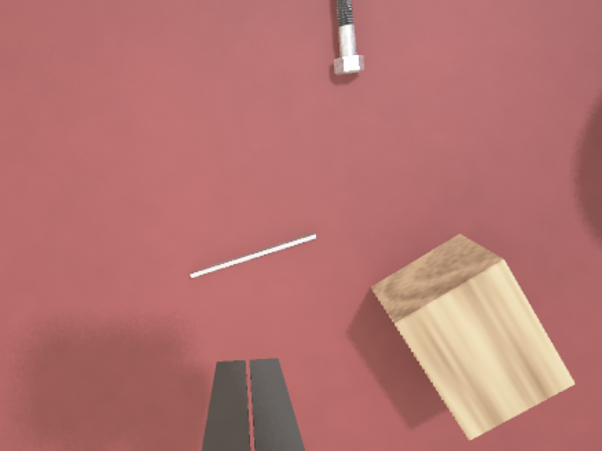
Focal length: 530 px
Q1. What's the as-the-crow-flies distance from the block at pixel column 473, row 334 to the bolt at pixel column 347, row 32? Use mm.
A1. about 114 mm

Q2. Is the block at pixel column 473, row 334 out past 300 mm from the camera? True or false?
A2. false

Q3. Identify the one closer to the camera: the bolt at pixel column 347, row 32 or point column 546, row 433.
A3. the bolt at pixel column 347, row 32

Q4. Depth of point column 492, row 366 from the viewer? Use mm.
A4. about 188 mm

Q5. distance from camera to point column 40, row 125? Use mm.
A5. about 197 mm

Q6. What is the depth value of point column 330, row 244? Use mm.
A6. about 216 mm

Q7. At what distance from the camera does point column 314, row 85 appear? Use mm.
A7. about 203 mm

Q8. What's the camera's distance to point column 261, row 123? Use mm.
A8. about 204 mm

